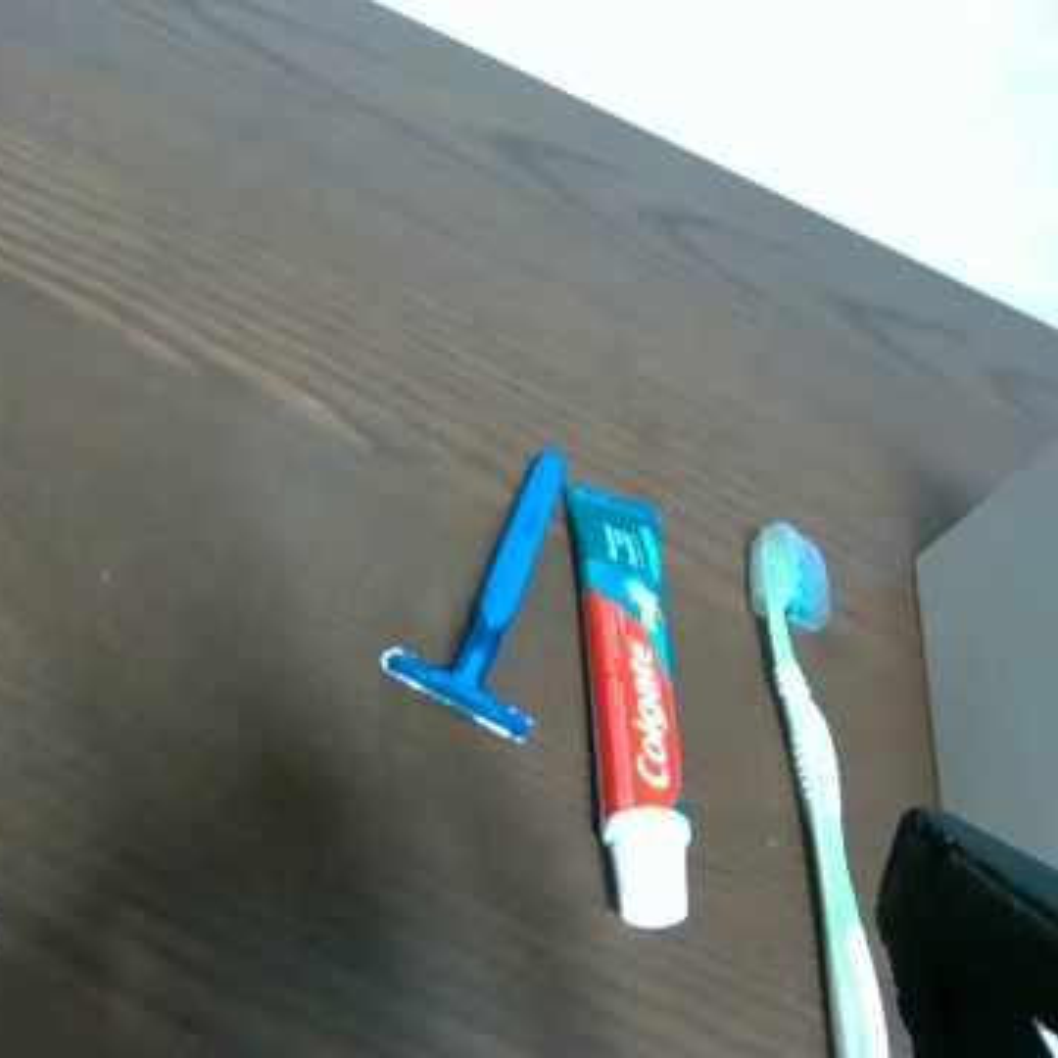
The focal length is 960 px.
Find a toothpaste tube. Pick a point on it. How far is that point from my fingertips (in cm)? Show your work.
Where the fingertips would meet: pixel (400, 869), depth ~ 9.5 cm
Toothpaste tube: pixel (615, 524), depth ~ 31.6 cm
Forward = object depth - fingertip depth = 31.6 - 9.5 = 22.1 cm
Right of the fingertips ~ 6.9 cm
Down from the fingertips ~ -3.6 cm
Distance = sqrt(forward**2 + right**2 + down**2) = sqrt(22.1**2 + 6.9**2 + (-3.6)**2) = 23.4 cm
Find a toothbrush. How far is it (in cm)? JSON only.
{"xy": [792, 601], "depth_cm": 32.4}
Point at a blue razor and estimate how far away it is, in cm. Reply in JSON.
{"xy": [451, 686], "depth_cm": 26.1}
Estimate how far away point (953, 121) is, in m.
0.523
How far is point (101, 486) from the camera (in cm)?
27.1
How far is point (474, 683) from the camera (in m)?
0.265
